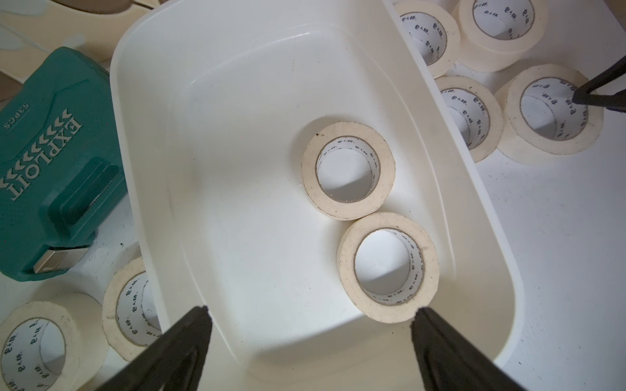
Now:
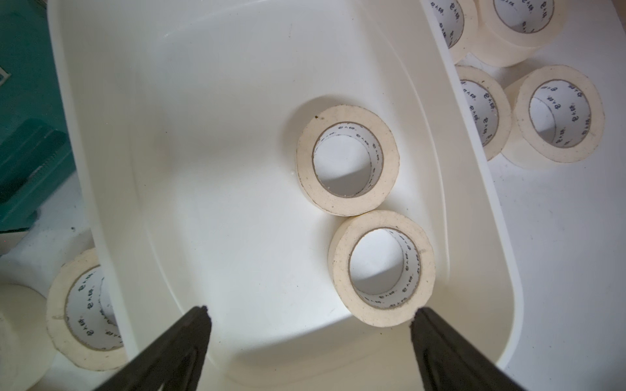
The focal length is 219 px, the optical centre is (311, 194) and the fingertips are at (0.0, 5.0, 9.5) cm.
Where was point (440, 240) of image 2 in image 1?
[443, 238]
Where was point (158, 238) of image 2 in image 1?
[189, 248]
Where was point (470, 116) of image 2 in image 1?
[457, 121]
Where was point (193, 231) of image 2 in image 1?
[216, 242]
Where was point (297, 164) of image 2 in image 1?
[302, 176]
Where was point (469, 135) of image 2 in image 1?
[454, 139]
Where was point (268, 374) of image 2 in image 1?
[287, 372]
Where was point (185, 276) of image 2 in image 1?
[211, 281]
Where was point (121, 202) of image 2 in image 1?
[160, 218]
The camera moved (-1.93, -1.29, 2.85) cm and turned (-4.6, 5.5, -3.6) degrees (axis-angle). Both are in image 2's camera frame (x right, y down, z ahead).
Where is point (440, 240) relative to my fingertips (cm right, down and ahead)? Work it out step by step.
Match in image 1: (443, 238)
Lens distortion: small
With the camera's turn undone = (443, 238) rotated by (4.6, -5.5, 3.6) degrees = (412, 225)
Shift in x = 412 - 440 = -28 px
Pixels from centre = 412 - 311 = 101 px
Depth = (focal length × move right - pixels from centre × move ahead) / shift = (219 × (-1.93) - 101 × 2.85) / (-28) = (-422.67 - 287.85) / (-28) = -710.52 / (-28) = 25.4 cm
Right of the camera ≈ 14.9 cm
Down from the camera ≈ 5.0 cm
Offset = (right, down, depth) - fingertips = (14.9, 5.0, 25.4) - (0.0, 5.0, 9.5) = (14.9, 0.0, 15.9) cm
If I closed now, would that point be between the fingertips? no
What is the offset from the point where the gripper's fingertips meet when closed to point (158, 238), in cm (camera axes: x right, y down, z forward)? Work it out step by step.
Match in image 1: (189, 248)
Lens distortion: small, but non-square pixels can throw off triangulation
Depth by eye ≈ 22.6 cm
Right of the camera ≈ -15.8 cm
Down from the camera ≈ 4.3 cm
Offset = (right, down, depth) - fingertips = (-15.8, 4.3, 22.6) - (0.0, 5.0, 9.5) = (-15.8, -0.7, 13.1) cm
If I closed now, would that point be between the fingertips? no
